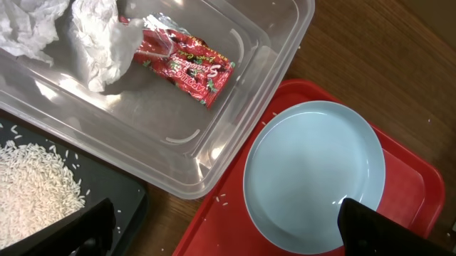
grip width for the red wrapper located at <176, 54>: 2 in
